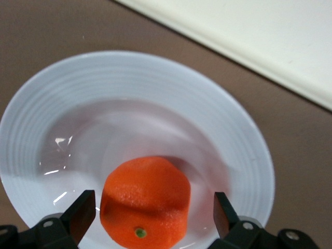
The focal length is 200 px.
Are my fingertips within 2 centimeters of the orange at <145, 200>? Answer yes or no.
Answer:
No
